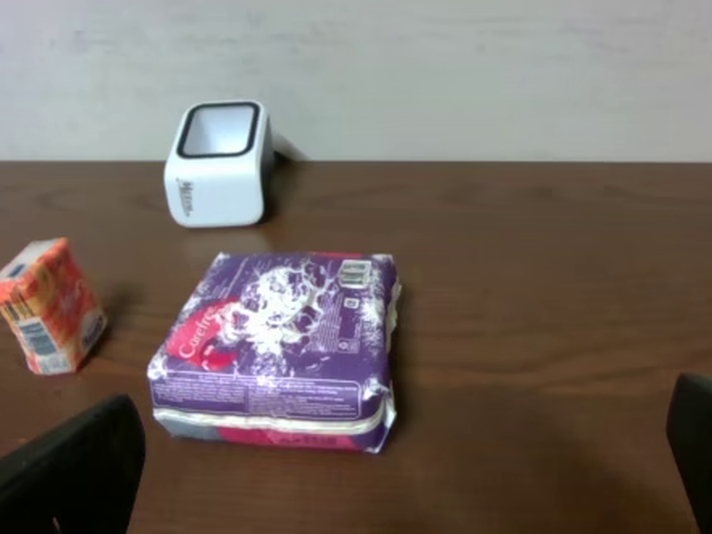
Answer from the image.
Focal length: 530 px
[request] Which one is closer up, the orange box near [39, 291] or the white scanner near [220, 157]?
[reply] the orange box
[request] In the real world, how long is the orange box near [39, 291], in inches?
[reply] approximately 3.1 in
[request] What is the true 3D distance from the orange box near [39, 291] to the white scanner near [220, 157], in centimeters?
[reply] approximately 19.8 cm
